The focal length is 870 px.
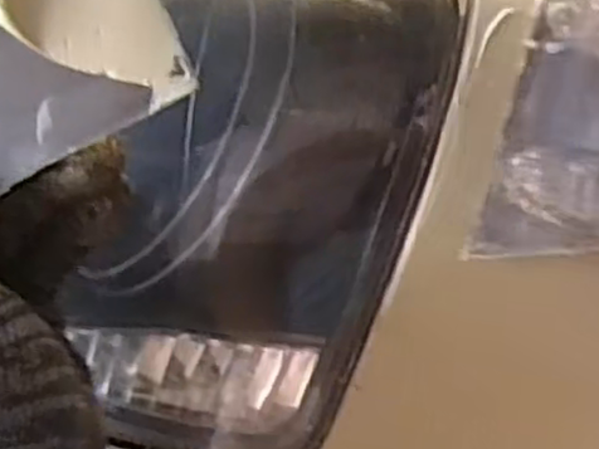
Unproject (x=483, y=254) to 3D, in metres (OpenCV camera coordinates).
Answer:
(0.058, 0.010, 0.279)

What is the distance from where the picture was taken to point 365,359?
295 mm

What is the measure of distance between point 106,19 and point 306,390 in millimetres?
139

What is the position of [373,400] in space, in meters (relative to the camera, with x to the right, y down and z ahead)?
(0.025, 0.060, 0.296)

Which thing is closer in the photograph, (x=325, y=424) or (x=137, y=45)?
(x=137, y=45)

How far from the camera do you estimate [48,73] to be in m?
0.264

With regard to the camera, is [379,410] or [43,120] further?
[379,410]

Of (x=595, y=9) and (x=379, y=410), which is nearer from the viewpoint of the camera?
(x=595, y=9)

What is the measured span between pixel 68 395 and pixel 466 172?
0.468 ft

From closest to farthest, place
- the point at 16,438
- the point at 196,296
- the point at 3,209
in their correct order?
the point at 16,438 < the point at 3,209 < the point at 196,296

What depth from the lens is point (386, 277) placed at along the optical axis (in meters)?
0.290

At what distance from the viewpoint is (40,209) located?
28.6cm

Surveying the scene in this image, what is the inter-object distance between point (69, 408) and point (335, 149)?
0.546 feet

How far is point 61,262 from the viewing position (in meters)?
0.291

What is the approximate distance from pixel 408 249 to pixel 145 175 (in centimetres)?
9.3

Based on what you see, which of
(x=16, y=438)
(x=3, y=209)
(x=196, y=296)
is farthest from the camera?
(x=196, y=296)

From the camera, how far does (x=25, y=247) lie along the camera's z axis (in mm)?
290

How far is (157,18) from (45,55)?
0.037 metres

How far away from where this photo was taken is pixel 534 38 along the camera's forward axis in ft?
0.925

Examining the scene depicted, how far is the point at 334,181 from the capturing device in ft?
1.236

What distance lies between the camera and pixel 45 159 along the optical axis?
268 millimetres

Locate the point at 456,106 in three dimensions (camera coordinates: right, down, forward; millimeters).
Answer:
(50, -38, 284)
